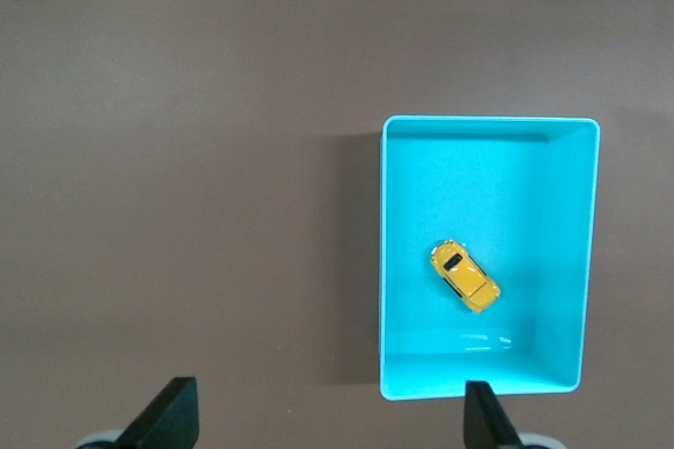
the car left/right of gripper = Right
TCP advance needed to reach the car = 41 cm
